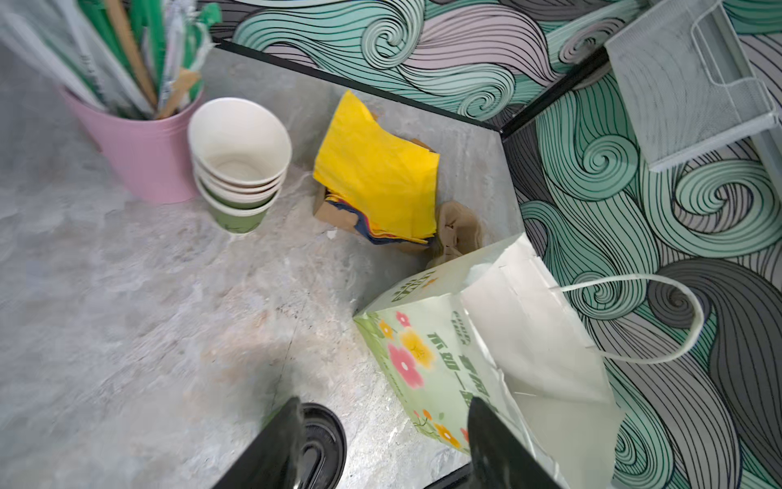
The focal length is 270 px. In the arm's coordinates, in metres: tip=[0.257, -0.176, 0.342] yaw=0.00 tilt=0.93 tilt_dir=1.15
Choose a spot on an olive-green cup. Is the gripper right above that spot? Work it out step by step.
Olive-green cup: pixel (237, 219)
Where the gripper would land: (268, 371)
Gap right in the picture ~ -0.066 m
Gap up in the picture ~ 0.163 m
Picture right, in the arm's axes = (cos(yaw), sin(yaw)) = (cos(0.00), sin(0.00)) = (1.000, 0.000)
Picture up, in the arm's axes = (-sin(yaw), cos(yaw)) = (0.000, 1.000)
Move = gap right * picture right + gap up * picture up = -0.066 * (1.000, 0.000) + 0.163 * (0.000, 1.000) = (-0.066, 0.163) m
Target = tip + move = (0.257, -0.176) + (-0.066, 0.163) = (0.191, -0.013) m
Length of the move = sqrt((-0.066)**2 + 0.163**2) = 0.176 m
Lined up (within 0.02 m)? 0.176 >= 0.02, so no
